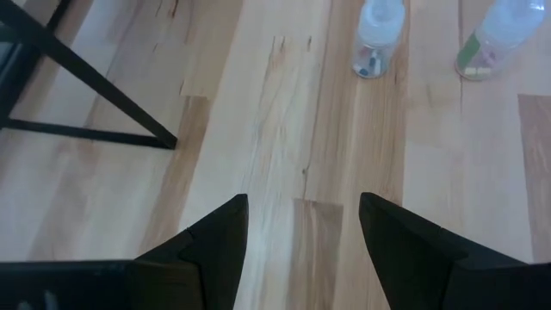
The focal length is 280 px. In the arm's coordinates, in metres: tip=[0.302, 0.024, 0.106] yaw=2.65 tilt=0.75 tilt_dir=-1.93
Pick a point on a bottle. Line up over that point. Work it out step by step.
Bottle: pixel (513, 20)
Spot straight below the gripper: (310, 239)
Gap right in the picture: about 0.148 m
Gap up in the picture: about 0.136 m
Picture right, in the arm's axes = (cos(yaw), sin(yaw)) = (cos(2.65), sin(2.65)) = (-0.882, 0.472)
Picture up, in the arm's axes = (-sin(yaw), cos(yaw)) = (-0.472, -0.882)
Move = gap right * picture right + gap up * picture up = 0.148 * (-0.882, 0.472) + 0.136 * (-0.472, -0.882) = (-0.195, -0.050) m
New position = tip + move = (0.302, 0.024) + (-0.195, -0.050) = (0.107, -0.026) m
Distance to move = sqrt((-0.195)^2 + (-0.050)^2) = 0.201 m
Already lined up (within 0.02 m)? 0.201 >= 0.02, so no
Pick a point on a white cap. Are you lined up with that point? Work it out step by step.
White cap: pixel (383, 12)
Spot straight below the gripper: (310, 239)
Gap right in the picture: about 0.064 m
Gap up in the picture: about 0.154 m
Picture right, in the arm's axes = (cos(yaw), sin(yaw)) = (cos(2.65), sin(2.65)) = (-0.882, 0.472)
Picture up, in the arm's axes = (-sin(yaw), cos(yaw)) = (-0.472, -0.882)
Move = gap right * picture right + gap up * picture up = 0.064 * (-0.882, 0.472) + 0.154 * (-0.472, -0.882) = (-0.129, -0.106) m
New position = tip + move = (0.302, 0.024) + (-0.129, -0.106) = (0.173, -0.082) m
Distance to move = sqrt((-0.129)^2 + (-0.106)^2) = 0.167 m
Lined up (within 0.02 m)? 0.167 >= 0.02, so no
